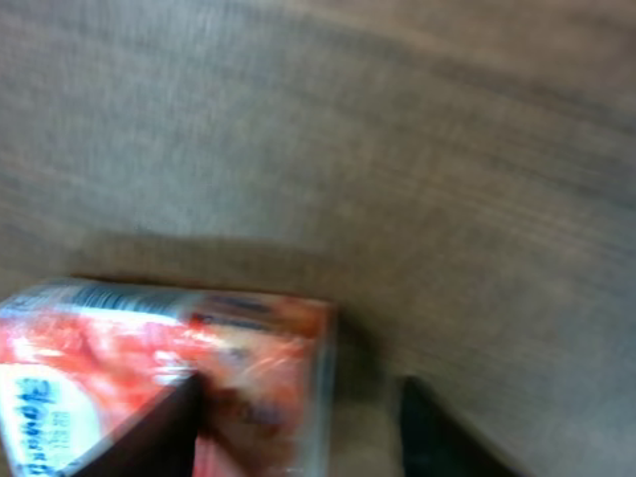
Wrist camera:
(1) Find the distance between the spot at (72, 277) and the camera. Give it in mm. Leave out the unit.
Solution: 114
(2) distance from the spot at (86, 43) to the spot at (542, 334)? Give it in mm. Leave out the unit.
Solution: 114
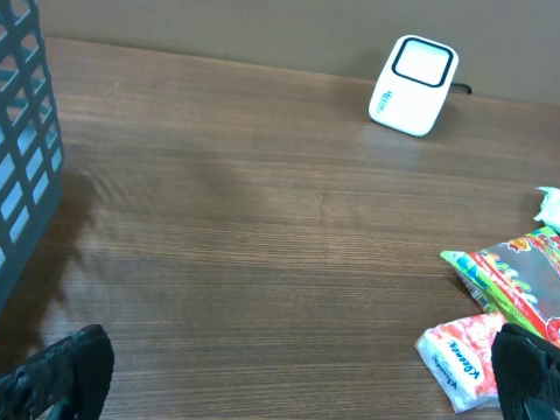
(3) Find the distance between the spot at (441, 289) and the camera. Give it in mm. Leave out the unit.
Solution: 331
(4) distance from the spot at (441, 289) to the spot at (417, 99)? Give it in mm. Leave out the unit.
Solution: 261
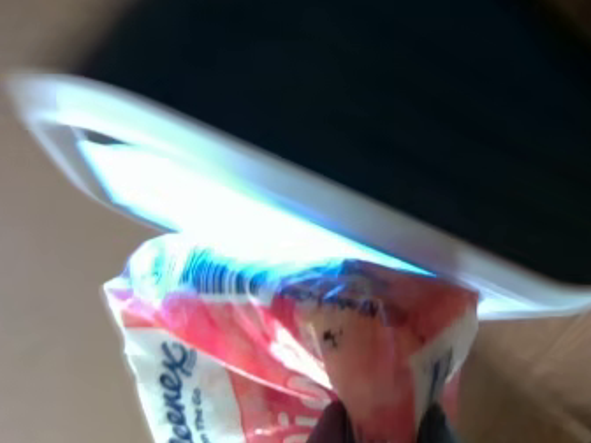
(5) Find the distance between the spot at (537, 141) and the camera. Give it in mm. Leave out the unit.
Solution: 110
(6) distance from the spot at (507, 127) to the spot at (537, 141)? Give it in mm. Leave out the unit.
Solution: 7
